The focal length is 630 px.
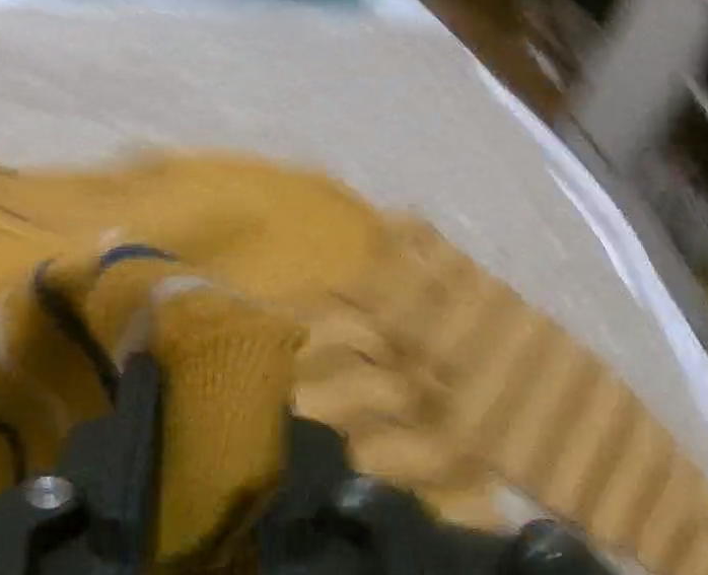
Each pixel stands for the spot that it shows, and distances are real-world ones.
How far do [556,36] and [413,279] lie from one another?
2.171 metres

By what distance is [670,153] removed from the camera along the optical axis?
5.236ft

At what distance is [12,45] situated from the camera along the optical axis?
0.408m

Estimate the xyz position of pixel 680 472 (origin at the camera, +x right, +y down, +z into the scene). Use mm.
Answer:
(226, 128, 372)

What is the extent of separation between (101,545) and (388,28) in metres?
0.692

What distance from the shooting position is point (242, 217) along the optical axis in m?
0.378

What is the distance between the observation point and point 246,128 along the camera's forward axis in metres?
0.460

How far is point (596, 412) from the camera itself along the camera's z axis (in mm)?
394

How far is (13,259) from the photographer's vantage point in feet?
0.979

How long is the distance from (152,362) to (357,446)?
0.719 feet

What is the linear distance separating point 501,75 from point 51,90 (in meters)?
1.948

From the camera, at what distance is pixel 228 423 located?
95 millimetres

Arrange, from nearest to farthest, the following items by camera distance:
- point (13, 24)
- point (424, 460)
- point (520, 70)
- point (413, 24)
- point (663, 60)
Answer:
point (424, 460), point (13, 24), point (413, 24), point (663, 60), point (520, 70)

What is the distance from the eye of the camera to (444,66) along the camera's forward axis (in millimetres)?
652

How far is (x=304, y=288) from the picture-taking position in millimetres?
367

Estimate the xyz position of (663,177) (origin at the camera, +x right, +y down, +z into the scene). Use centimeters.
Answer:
(89.9, -27.3, 161.3)

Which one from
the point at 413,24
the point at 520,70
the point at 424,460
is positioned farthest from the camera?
the point at 520,70

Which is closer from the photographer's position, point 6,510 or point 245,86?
point 6,510

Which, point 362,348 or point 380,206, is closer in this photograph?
point 362,348

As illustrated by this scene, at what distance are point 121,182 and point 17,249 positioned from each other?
3.31 inches

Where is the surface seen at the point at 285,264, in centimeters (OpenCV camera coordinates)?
(-4.1, -1.4, 37.7)

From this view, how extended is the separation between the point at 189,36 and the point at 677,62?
148.9cm

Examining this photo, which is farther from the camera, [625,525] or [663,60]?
[663,60]
